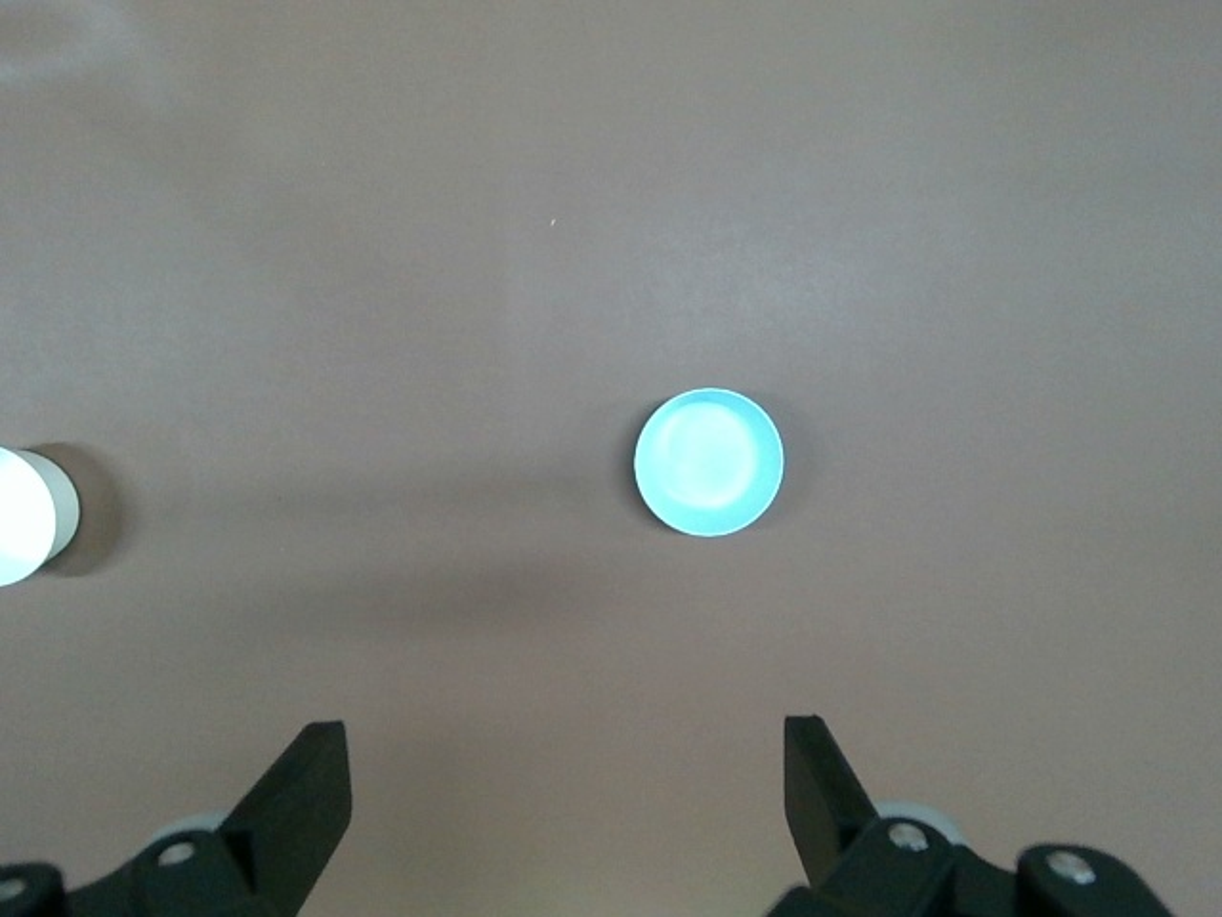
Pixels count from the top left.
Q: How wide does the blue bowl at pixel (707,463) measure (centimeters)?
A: Something like 12.5 cm.
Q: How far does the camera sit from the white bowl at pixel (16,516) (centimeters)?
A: 61.1 cm, roughly.
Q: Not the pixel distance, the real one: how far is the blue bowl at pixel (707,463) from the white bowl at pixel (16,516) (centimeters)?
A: The distance is about 58.1 cm.
